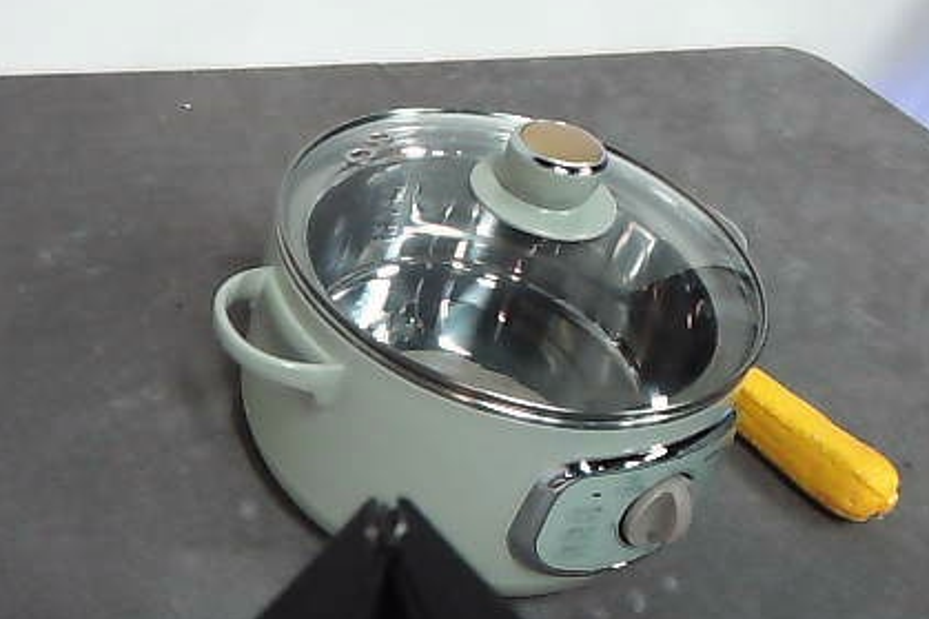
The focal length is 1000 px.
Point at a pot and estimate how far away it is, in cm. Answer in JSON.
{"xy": [493, 353], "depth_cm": 59.5}
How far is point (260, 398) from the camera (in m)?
0.480
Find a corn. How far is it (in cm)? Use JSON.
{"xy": [812, 444], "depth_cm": 57.2}
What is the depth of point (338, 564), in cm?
10.9
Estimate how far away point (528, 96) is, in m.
0.923
